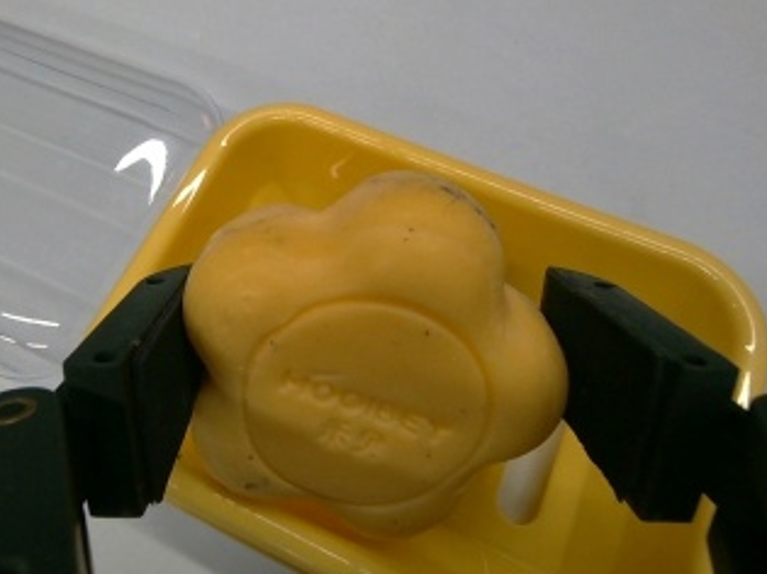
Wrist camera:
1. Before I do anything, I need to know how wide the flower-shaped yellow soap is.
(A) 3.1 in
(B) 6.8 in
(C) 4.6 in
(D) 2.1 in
(D)
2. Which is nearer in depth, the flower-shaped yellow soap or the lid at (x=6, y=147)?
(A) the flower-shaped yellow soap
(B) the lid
(A)
